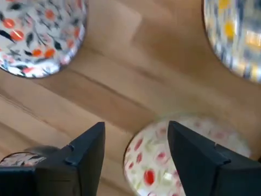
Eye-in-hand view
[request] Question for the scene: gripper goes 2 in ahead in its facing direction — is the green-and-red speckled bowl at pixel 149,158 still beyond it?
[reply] yes
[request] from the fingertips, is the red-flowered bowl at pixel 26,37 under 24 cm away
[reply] yes
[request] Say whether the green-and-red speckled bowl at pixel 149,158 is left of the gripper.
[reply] no
